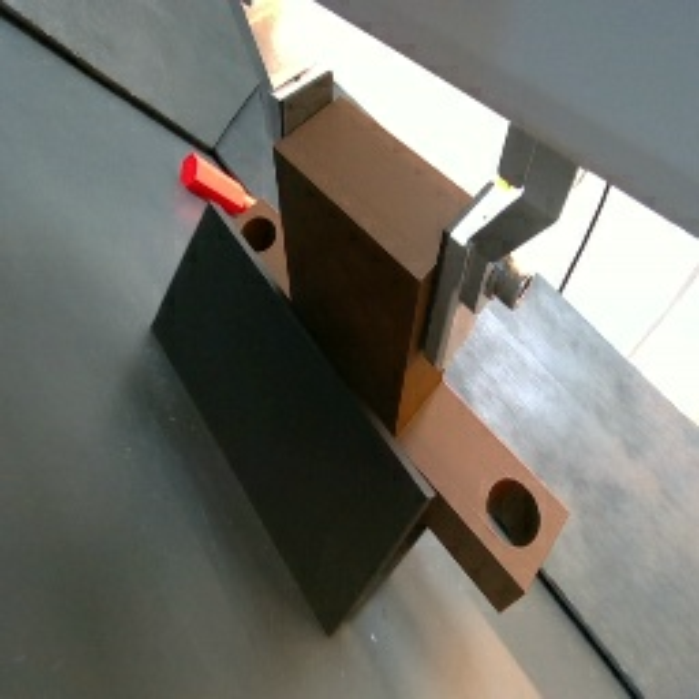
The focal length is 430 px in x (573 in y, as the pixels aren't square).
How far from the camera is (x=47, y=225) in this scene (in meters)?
0.179

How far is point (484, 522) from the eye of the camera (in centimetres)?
15.2

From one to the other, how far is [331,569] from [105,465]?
0.235 feet

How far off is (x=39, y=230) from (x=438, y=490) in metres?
0.175

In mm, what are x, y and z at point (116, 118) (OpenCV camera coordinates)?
(-182, -142, 342)

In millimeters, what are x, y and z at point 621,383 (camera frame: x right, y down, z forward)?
(255, 21, 386)

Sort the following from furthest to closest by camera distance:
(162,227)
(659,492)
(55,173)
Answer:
(659,492)
(162,227)
(55,173)

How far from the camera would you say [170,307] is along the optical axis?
0.581 feet

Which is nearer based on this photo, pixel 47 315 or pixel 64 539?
pixel 64 539

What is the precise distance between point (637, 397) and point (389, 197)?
365mm

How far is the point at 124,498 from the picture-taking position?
4.62 inches

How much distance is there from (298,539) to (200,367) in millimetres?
64

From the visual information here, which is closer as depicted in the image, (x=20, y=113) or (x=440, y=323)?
(x=440, y=323)

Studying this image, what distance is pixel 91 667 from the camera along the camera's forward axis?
86mm

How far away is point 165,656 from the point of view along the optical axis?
0.097 metres

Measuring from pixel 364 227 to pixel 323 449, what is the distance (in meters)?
0.055

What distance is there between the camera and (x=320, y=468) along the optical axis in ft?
0.462

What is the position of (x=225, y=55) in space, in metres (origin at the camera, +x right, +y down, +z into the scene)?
(-0.136, -0.260, 0.496)

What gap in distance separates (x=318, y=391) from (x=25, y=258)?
11.4 centimetres

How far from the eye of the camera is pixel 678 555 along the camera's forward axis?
323mm

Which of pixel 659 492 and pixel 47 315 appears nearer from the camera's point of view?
pixel 47 315

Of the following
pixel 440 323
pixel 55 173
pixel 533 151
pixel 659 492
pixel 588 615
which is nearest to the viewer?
pixel 533 151

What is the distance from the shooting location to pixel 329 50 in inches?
28.16
